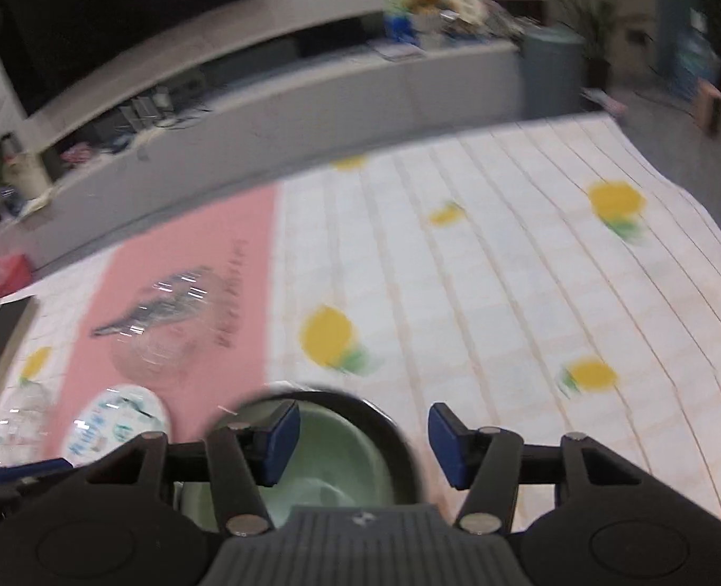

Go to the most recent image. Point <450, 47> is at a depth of 52 inches.
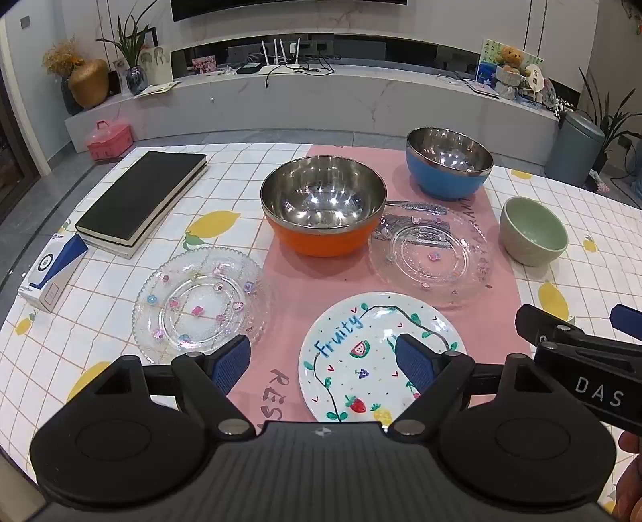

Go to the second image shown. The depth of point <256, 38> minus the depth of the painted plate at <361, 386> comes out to 40 inches.
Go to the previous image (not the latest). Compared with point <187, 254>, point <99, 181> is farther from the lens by 35 inches.
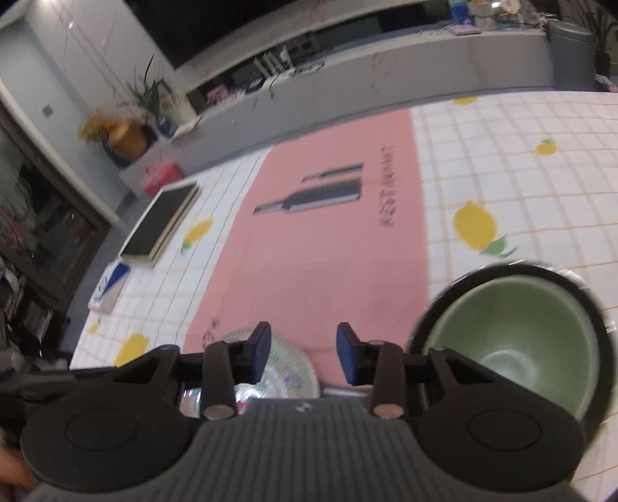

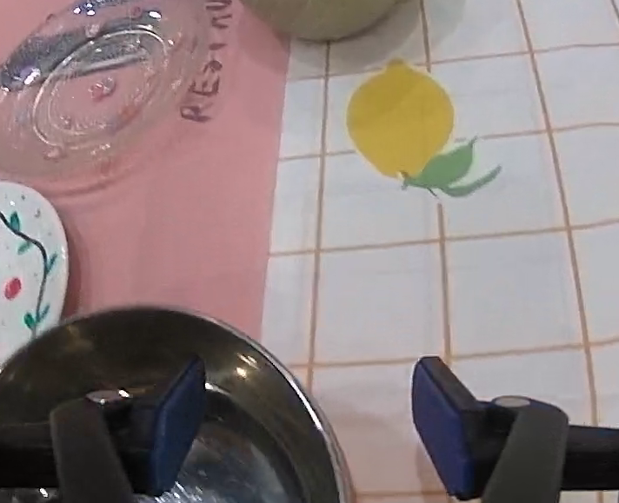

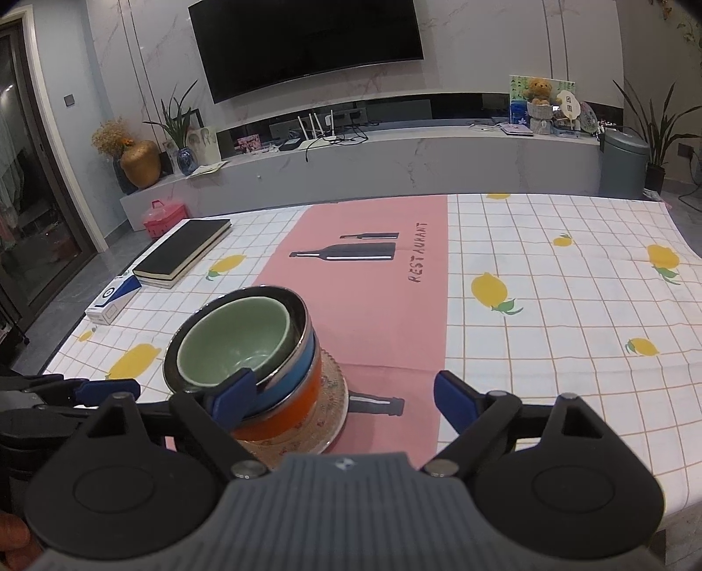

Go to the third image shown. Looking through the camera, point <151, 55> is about 54 inches away.
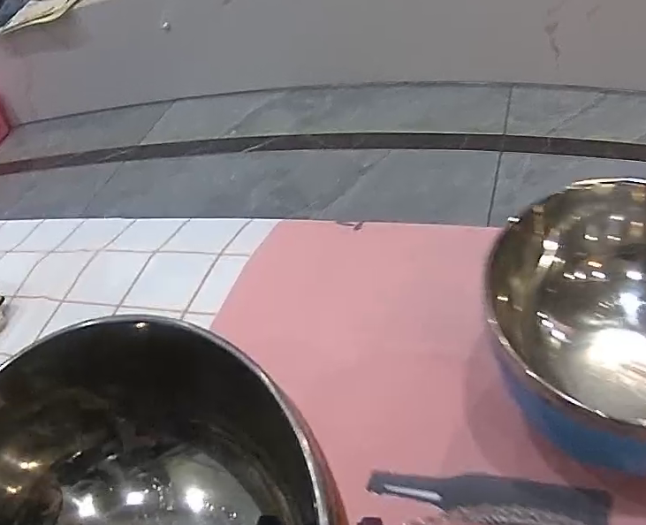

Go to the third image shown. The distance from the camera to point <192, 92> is 66 inches.
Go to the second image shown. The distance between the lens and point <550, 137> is 45 inches.
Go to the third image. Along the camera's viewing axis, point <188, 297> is 16 inches out.
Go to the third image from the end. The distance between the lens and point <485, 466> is 3 inches.
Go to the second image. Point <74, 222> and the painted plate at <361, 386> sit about 21 inches from each other.
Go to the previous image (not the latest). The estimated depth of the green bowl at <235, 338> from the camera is 11 inches.
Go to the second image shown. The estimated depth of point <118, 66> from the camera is 50 inches.
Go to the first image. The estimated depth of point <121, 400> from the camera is 13 inches.
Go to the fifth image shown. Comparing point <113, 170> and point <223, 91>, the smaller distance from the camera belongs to point <223, 91>.
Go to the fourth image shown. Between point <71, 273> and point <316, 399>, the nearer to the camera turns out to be point <316, 399>.
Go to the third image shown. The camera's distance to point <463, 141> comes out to 14 inches.
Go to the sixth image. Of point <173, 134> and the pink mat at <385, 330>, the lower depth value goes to the pink mat at <385, 330>.
